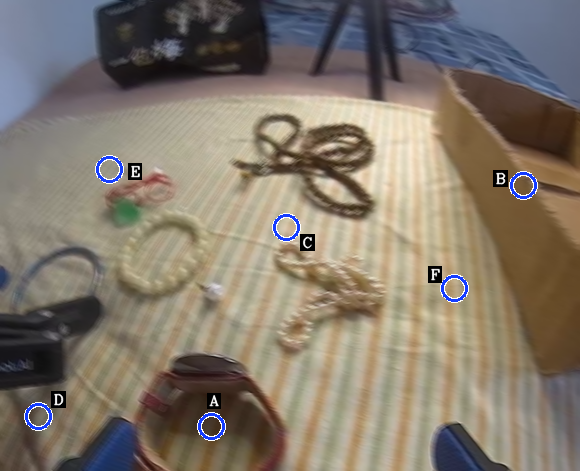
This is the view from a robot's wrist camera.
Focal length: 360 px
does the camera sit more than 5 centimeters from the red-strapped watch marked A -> Yes.
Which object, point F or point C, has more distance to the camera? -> point C
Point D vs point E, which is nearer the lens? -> point D
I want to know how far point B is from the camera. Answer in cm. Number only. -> 15.3
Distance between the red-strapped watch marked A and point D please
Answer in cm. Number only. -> 9.3
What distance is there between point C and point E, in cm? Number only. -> 17.4
